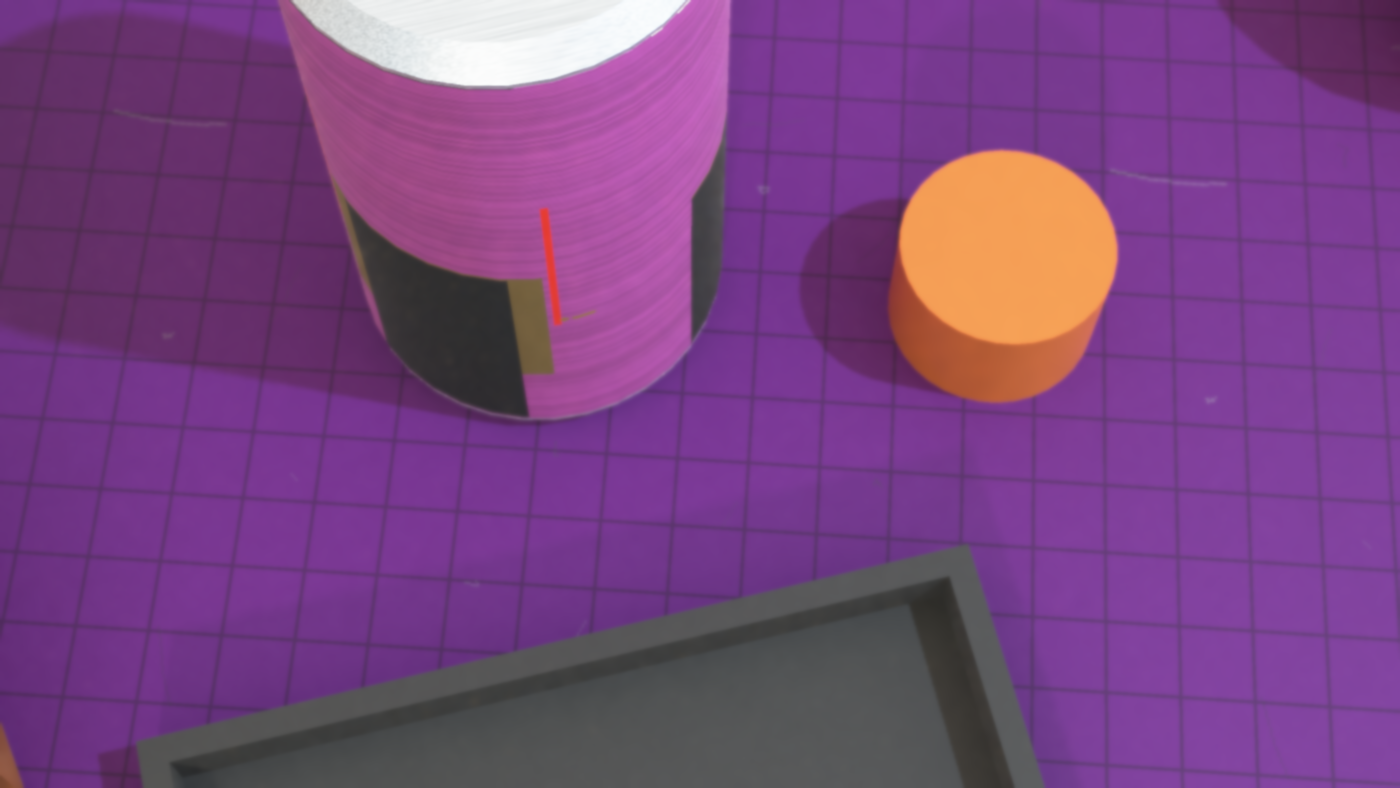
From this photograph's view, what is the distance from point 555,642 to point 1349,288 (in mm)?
162

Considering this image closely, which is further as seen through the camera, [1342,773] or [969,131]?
[969,131]

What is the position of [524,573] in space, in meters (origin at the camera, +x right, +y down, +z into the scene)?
(-0.031, 0.031, 0.395)

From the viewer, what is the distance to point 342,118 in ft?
1.06

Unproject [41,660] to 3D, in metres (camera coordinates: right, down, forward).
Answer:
(-0.113, 0.046, 0.389)

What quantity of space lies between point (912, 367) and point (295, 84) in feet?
0.43

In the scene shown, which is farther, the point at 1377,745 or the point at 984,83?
the point at 984,83

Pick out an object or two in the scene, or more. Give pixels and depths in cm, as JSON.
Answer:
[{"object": "cylinder", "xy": [1000, 275], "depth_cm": 39.1}]

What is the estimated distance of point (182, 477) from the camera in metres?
0.40

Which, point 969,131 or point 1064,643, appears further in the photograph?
point 969,131

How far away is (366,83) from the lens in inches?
12.06

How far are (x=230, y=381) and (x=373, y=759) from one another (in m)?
0.08

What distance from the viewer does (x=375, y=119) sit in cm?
31.5

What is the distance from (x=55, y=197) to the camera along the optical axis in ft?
1.39

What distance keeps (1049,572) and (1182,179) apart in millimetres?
84

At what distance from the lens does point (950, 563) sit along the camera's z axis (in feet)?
1.25

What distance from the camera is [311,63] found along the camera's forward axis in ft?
1.04

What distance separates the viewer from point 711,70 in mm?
331
